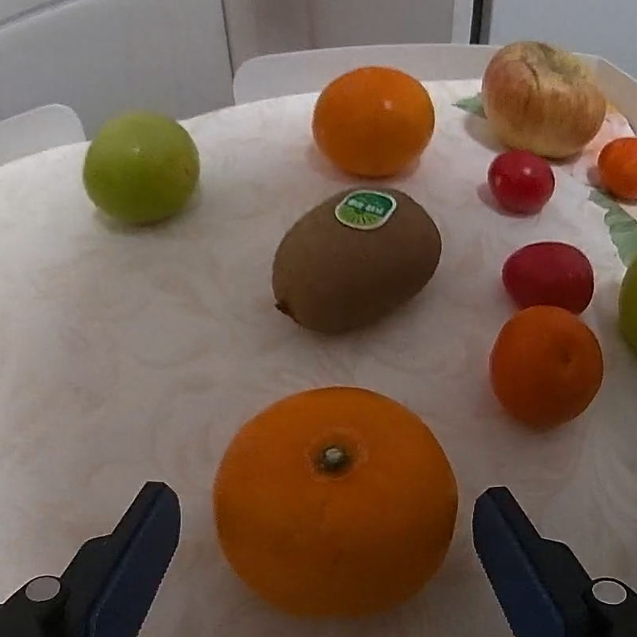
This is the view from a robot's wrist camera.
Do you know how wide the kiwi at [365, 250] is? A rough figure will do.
Around 6 cm
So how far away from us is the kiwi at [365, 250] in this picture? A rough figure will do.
Around 15 cm
